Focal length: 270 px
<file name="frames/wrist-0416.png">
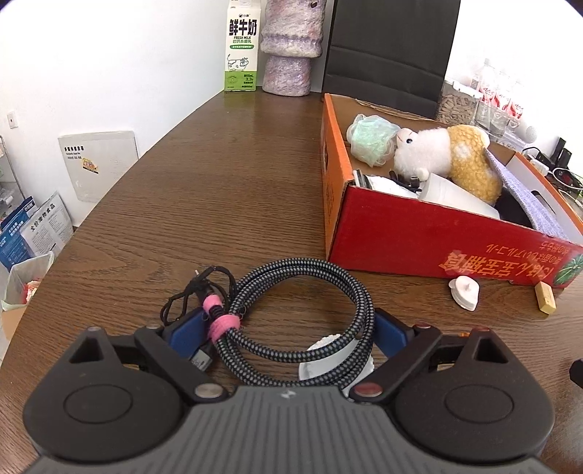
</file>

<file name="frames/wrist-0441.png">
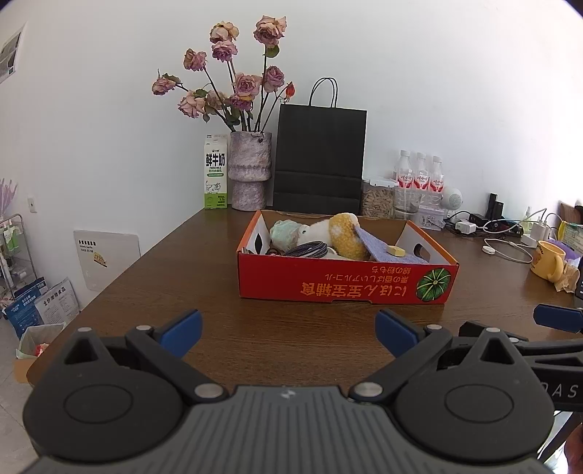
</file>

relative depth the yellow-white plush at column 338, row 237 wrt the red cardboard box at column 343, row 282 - 102mm
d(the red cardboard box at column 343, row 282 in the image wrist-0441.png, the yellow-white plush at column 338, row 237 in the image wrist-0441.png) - 121mm
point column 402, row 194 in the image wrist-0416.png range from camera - 230mm
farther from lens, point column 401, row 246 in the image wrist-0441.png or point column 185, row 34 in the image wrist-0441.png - Point column 185, row 34 in the image wrist-0441.png
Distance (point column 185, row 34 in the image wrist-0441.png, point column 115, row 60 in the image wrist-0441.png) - 324mm
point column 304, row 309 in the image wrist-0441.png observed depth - 366mm
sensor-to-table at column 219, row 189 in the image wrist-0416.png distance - 256mm
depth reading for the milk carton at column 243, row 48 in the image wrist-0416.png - 465mm
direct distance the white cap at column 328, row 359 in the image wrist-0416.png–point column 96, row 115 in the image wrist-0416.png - 996mm
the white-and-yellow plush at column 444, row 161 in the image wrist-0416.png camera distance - 250mm
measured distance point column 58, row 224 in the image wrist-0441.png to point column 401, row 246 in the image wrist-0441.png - 1490mm
